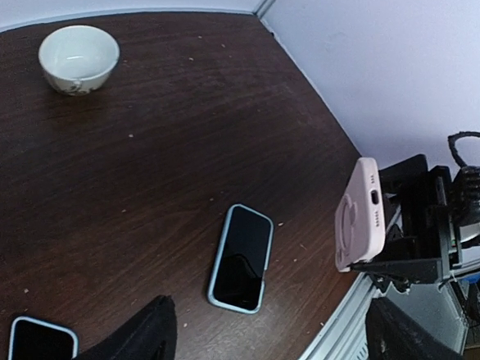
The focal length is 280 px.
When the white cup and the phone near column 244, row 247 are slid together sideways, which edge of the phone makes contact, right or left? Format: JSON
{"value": "left"}
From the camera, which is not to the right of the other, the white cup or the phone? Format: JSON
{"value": "the white cup"}
